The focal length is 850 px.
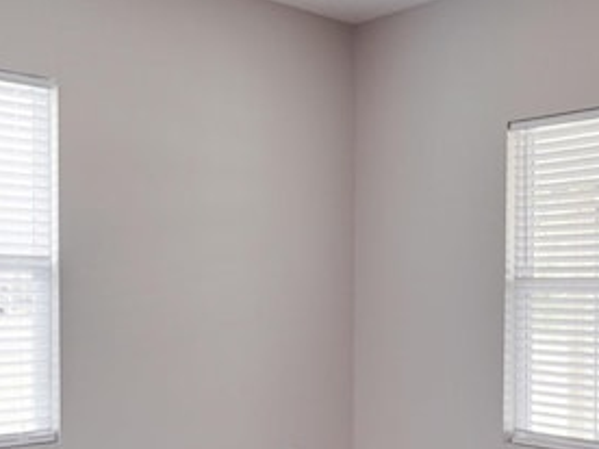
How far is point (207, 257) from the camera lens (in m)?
4.31

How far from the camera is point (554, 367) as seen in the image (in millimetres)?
3836

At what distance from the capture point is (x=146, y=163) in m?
4.14

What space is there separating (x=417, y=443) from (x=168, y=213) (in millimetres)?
1735

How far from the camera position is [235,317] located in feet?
14.4

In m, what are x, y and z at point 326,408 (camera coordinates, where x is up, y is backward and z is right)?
(-1.02, -4.71, 0.15)

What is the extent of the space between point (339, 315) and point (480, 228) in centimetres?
104

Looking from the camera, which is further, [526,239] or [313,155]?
[313,155]

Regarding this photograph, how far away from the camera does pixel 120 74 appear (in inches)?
161

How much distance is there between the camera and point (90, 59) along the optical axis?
13.2 ft

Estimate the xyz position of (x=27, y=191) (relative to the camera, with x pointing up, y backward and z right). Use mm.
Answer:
(123, -3837, -1111)

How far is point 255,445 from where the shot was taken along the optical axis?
14.5 feet

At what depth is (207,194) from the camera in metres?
4.32

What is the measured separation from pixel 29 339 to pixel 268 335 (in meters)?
1.19

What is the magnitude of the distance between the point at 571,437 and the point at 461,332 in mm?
798

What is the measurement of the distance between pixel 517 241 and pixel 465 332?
1.77 ft

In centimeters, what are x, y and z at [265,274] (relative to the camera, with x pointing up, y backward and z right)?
(-26, -451, -16)

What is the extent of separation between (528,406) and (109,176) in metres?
2.20

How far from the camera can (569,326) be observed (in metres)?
3.78

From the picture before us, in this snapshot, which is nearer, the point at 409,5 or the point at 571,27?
the point at 571,27
